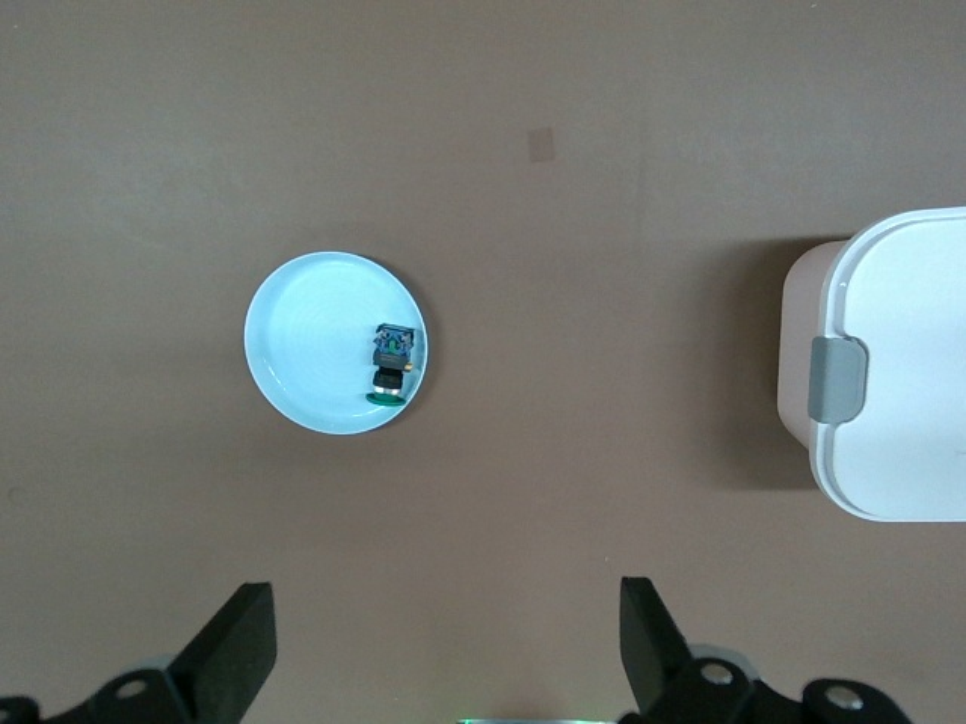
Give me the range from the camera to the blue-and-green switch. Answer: Roughly 0.571 m from the viewpoint.
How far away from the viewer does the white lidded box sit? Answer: About 0.441 m.
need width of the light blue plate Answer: Roughly 0.189 m.
